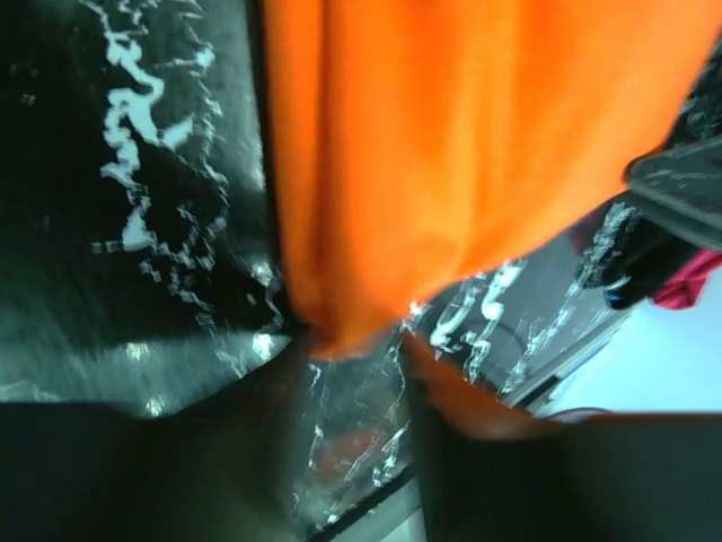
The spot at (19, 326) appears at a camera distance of 0.088 m.
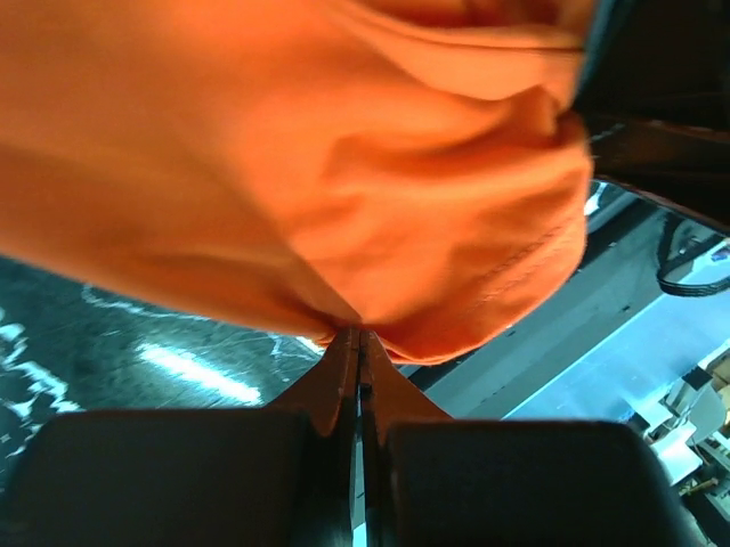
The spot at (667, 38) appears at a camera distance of 0.093 m.
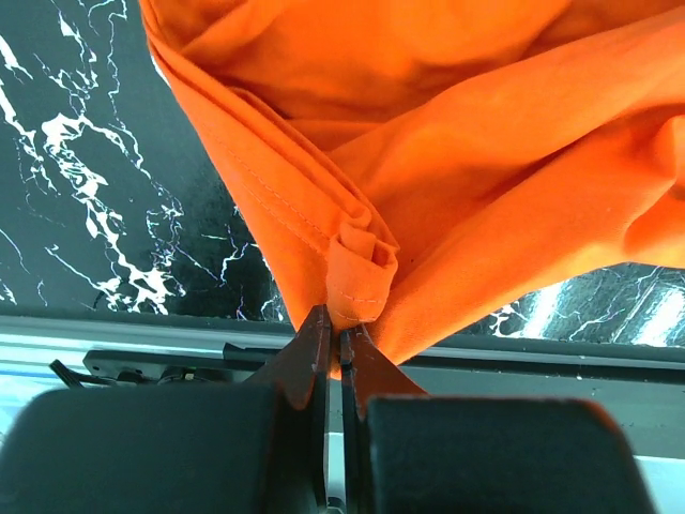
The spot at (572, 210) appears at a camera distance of 0.167 m.
